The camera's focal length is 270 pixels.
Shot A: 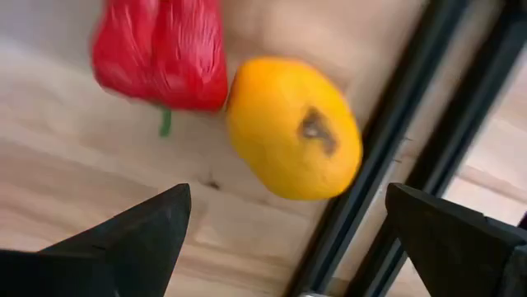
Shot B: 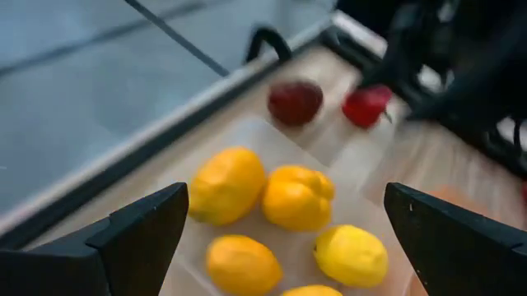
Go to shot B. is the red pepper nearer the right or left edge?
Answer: right
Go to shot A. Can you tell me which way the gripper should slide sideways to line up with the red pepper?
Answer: left
